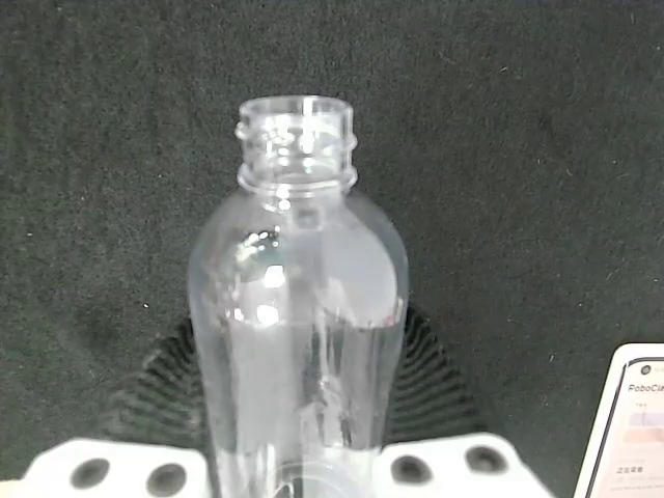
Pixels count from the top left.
Estimate the distance between the camera and point x=189, y=167. Give it in inches.
=> 7.1 in
Is it point x=554, y=65 or point x=587, y=326 that's farther from the camera?
=> point x=587, y=326
Given point x=278, y=51 and point x=608, y=237, return the one farther from the camera.
=> point x=608, y=237
